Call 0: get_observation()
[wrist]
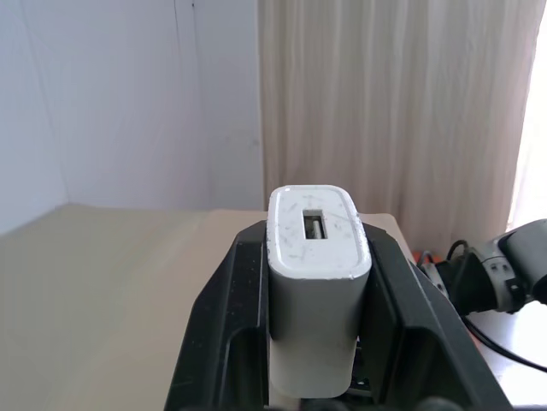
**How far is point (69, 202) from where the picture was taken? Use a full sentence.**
The distance between the lens and point (69, 202) is 86.0 cm.

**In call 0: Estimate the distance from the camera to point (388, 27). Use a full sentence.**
The camera depth at point (388, 27) is 133.3 cm.

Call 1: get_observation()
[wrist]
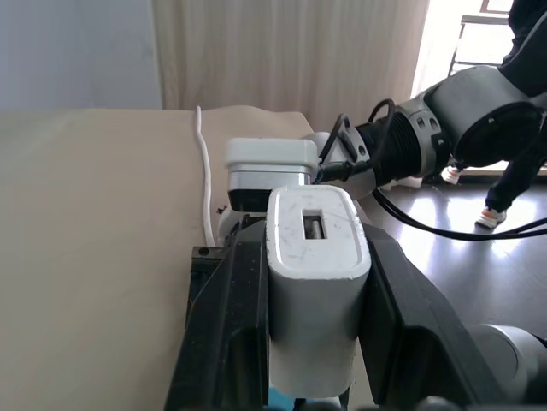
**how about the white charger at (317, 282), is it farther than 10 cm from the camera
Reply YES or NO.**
NO

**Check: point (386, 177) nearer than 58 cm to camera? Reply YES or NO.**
YES

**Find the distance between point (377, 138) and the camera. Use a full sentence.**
The range from the camera to point (377, 138) is 27.1 cm.

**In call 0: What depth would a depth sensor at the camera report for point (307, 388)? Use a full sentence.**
Measured from the camera, point (307, 388) is 8.7 cm away.

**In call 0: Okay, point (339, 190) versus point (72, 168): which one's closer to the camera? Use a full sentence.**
Out of point (339, 190) and point (72, 168), closest to the camera is point (339, 190).

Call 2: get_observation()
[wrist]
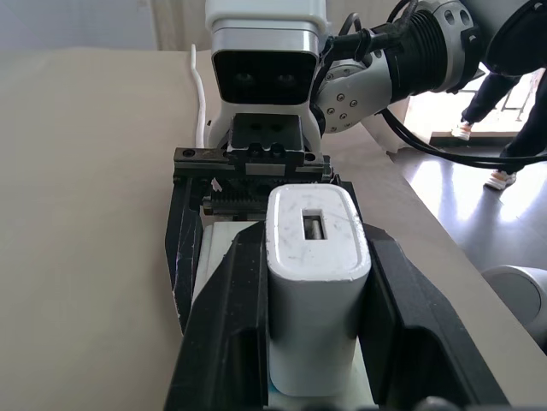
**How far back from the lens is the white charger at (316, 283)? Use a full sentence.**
The distance between the lens and the white charger at (316, 283) is 6.7 cm.

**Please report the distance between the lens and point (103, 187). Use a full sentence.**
Measured from the camera, point (103, 187) is 23.9 cm away.

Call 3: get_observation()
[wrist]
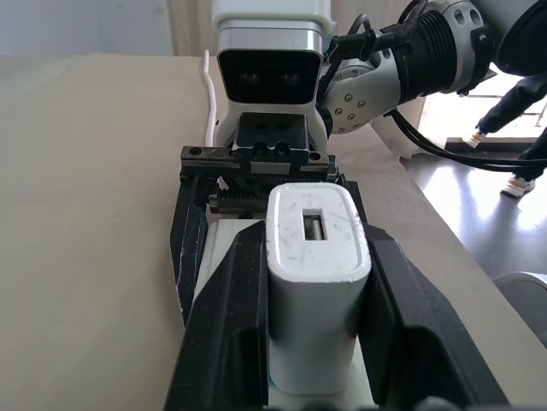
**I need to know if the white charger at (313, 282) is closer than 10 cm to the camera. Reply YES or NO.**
YES

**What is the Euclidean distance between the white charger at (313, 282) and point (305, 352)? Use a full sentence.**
The direct distance between the white charger at (313, 282) and point (305, 352) works out to 2.4 cm.

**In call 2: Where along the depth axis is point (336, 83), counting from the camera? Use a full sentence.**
Measured from the camera, point (336, 83) is 22.8 cm away.

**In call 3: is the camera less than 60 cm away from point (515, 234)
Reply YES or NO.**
NO

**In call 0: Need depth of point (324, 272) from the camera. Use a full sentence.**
In camera coordinates, point (324, 272) has a depth of 6.7 cm.

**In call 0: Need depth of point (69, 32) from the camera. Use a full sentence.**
The camera sees point (69, 32) at a depth of 83.8 cm.

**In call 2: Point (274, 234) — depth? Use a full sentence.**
Judging by eye, point (274, 234) is 7.7 cm from the camera.

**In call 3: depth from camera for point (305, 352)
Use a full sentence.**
Point (305, 352) is at a depth of 8.0 cm.

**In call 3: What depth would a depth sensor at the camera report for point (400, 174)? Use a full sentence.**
Along the camera's viewing axis, point (400, 174) is 26.6 cm out.

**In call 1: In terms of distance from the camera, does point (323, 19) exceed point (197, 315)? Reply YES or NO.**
YES

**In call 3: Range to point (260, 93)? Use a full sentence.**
The estimated depth of point (260, 93) from the camera is 15.2 cm.

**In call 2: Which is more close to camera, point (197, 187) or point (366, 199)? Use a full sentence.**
Looking at point (197, 187) and point (366, 199), the camera sits closer to point (197, 187).

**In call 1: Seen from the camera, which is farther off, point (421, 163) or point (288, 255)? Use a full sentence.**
Of the two, point (421, 163) and point (288, 255), the farther is point (421, 163).

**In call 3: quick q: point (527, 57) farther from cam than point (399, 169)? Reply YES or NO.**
NO

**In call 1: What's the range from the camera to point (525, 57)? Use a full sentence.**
Judging by eye, point (525, 57) is 24.9 cm from the camera.

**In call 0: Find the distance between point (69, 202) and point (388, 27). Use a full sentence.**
A string stretched from point (69, 202) to point (388, 27) would measure 130.1 cm.

